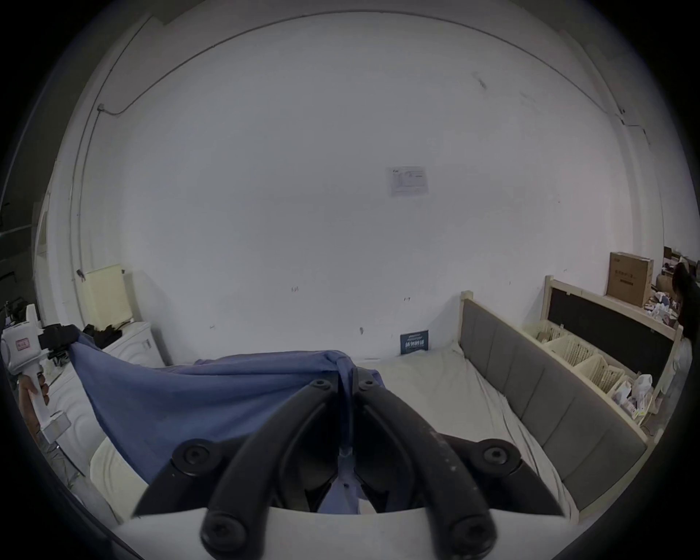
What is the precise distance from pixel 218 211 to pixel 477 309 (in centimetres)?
150.5

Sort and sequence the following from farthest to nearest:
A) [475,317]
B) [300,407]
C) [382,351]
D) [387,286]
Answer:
[382,351], [387,286], [475,317], [300,407]

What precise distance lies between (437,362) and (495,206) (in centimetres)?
98.8

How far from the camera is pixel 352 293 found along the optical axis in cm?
111.8

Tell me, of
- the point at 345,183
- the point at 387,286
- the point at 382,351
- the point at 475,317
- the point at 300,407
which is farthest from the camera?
the point at 382,351

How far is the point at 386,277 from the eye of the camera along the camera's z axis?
1.10 m

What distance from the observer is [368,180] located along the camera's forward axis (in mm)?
996

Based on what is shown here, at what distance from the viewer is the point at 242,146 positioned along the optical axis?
0.93 metres

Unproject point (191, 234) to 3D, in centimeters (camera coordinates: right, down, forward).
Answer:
(-100.2, -28.9, 103.8)

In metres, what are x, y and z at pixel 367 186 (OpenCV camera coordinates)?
(0.090, -0.487, 1.003)

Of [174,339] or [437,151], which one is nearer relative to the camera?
[437,151]

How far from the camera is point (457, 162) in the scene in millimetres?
964

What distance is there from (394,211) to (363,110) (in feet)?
2.04

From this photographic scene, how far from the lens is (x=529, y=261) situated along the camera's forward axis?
108.0cm

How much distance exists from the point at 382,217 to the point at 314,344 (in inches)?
32.24

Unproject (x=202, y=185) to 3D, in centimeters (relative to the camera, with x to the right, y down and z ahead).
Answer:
(-91.3, -58.7, 97.5)

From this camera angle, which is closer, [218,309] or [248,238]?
[248,238]

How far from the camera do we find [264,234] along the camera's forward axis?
1.05 metres

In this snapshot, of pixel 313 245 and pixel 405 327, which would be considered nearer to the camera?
pixel 313 245

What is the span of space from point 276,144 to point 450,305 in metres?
1.36

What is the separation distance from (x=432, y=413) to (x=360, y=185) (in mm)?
1108

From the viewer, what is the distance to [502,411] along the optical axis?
534 millimetres

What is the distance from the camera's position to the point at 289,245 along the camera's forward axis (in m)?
1.06
